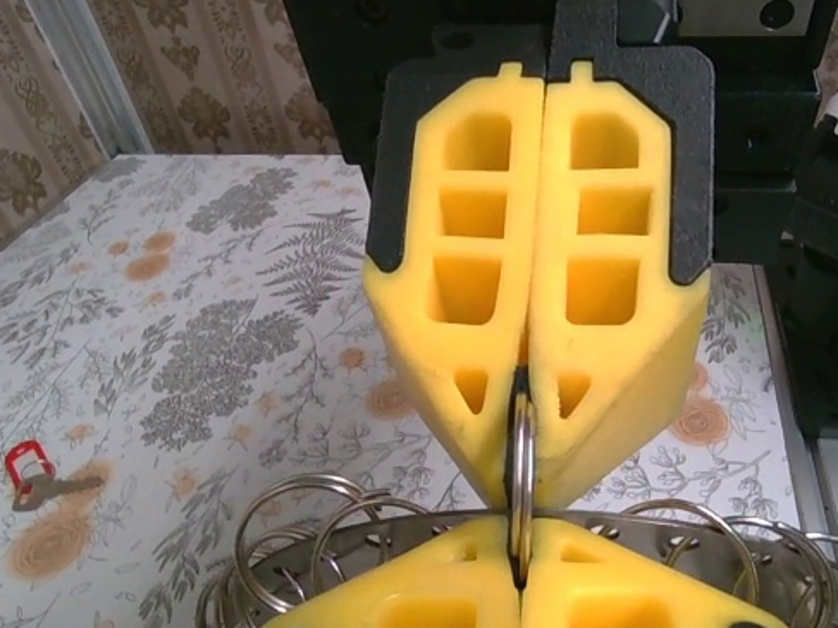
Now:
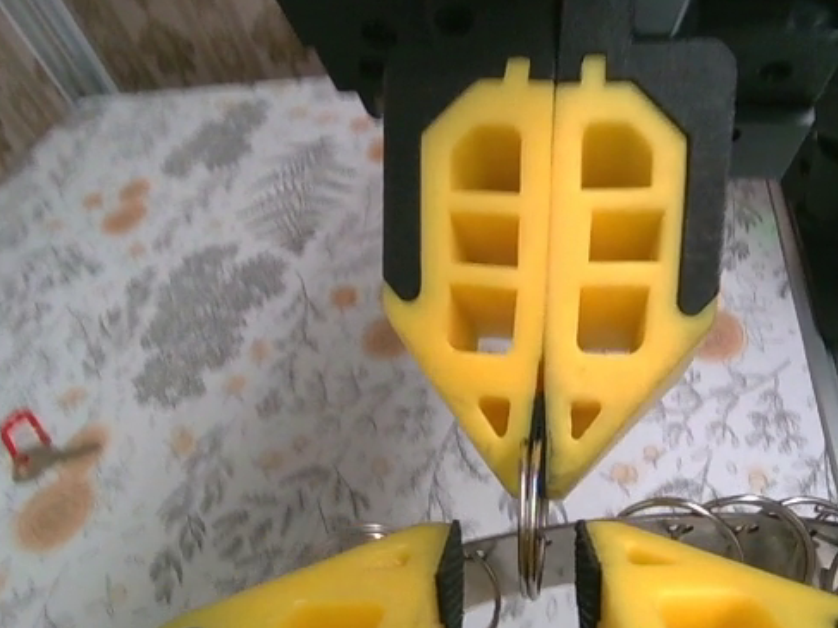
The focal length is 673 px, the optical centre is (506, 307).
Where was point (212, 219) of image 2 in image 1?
[232, 275]
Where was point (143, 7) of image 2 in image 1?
[189, 77]
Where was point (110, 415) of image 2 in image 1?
[116, 453]
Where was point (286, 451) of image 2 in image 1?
[285, 501]
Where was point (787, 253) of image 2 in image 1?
[772, 352]
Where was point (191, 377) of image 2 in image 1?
[199, 423]
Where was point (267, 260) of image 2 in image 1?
[282, 318]
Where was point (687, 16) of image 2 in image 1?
moved
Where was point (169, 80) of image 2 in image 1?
[203, 144]
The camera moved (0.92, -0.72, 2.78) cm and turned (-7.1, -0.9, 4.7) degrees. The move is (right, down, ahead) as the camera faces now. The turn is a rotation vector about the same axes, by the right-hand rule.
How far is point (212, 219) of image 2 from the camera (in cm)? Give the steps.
In image 1: (232, 275)
Lens distortion: small
Without the rotation = (232, 275) rotated by (7.1, 0.9, -4.7) degrees = (236, 213)
Disparity in x = 236 − 212 = 24 px
Pixels from centre = 236 − 506 = -270 px
Depth = (focal length × move right − pixels from centre × move ahead) ÷ disparity = (673 × 0.92 − (-270) × 2.78) ÷ 24 = (619.16 − (-750.6)) ÷ 24 = 1369.76 ÷ 24 = 57.1 cm
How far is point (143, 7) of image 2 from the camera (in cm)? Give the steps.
In image 1: (189, 77)
Lens distortion: small
Without the rotation = (189, 77) rotated by (7.1, 0.9, -4.7) degrees = (165, 10)
Disparity in x = 165 − 143 = 22 px
Pixels from centre = 165 − 506 = -341 px
Depth = (focal length × move right − pixels from centre × move ahead) ÷ disparity = (673 × 0.92 − (-341) × 2.78) ÷ 22 = (619.16 − (-947.98)) ÷ 22 = 1567.14 ÷ 22 = 71.2 cm
